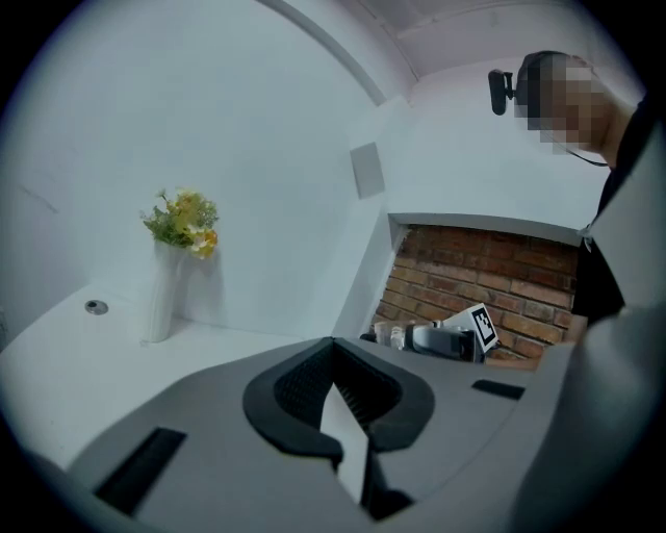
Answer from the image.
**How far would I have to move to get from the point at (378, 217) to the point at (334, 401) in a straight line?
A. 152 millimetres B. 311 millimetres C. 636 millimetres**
C

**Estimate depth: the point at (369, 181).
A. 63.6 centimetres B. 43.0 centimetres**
A

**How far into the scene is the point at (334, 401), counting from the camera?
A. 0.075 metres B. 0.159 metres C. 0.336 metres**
C

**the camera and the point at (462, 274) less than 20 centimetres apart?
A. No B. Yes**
A

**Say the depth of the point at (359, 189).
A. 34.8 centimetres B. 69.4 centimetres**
B

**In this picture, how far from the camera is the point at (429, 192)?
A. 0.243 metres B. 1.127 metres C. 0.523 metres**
C

